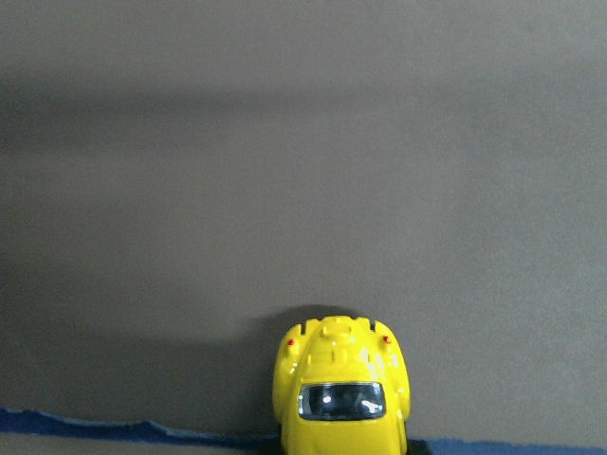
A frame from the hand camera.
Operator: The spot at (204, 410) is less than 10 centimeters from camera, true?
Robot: No.
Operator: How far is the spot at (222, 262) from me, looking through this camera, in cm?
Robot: Approx. 17.4 centimeters.
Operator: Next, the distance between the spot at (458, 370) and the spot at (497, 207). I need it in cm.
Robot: Approx. 6.5 centimeters.
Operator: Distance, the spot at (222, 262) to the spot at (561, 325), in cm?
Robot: Approx. 13.4 centimeters.
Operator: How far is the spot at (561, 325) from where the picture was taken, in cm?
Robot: Approx. 16.8 centimeters.
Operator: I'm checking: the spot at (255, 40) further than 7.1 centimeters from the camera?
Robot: Yes.
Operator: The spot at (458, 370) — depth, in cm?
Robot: Approx. 17.0 centimeters.
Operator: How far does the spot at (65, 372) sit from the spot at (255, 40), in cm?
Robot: Approx. 15.4 centimeters.
